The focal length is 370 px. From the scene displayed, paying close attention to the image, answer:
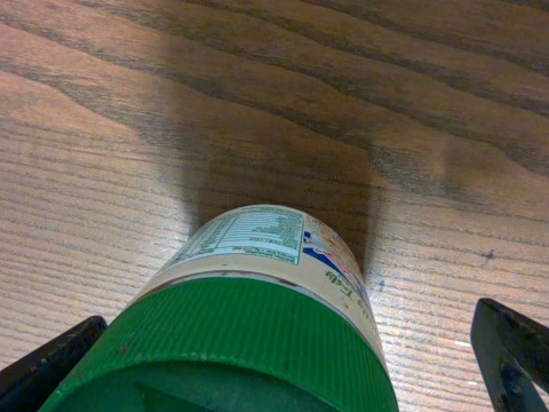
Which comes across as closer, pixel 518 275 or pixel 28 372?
pixel 28 372

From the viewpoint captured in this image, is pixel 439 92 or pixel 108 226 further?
pixel 108 226

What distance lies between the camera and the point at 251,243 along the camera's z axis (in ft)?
0.288

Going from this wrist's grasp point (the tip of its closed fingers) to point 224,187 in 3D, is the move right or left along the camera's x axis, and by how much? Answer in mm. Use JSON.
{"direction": "left", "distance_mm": 19}

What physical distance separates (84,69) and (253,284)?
3.98 inches

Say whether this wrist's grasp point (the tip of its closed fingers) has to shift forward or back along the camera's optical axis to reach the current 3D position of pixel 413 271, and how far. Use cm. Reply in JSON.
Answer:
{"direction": "forward", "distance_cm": 3.6}

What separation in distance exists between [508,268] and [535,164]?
1.44 inches

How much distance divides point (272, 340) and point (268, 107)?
3.24 inches

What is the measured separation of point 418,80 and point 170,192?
0.091 meters

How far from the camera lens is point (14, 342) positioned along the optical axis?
157mm

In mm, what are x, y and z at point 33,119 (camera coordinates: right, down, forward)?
(-85, -31, 132)

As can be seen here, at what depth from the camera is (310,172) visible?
0.126 m

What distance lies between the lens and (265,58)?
0.388ft

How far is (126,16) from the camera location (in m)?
0.120

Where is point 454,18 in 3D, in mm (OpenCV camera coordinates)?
(54, -56, 110)

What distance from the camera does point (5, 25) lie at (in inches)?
4.91

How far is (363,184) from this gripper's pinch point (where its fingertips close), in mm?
59

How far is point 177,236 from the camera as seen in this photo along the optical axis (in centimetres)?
13.7

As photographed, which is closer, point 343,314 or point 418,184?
point 343,314

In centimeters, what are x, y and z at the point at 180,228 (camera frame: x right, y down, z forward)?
(-3.4, 0.8, 13.6)

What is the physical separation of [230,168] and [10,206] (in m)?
0.086

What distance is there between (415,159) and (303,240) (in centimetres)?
5.2

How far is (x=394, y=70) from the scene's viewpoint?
0.378 ft

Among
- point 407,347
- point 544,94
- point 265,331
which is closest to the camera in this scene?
point 265,331

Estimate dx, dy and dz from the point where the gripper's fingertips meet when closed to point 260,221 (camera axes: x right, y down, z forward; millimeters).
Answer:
(-6, -30, 9)

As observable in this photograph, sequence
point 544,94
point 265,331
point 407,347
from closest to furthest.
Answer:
point 265,331 < point 544,94 < point 407,347

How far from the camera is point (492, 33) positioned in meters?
0.109
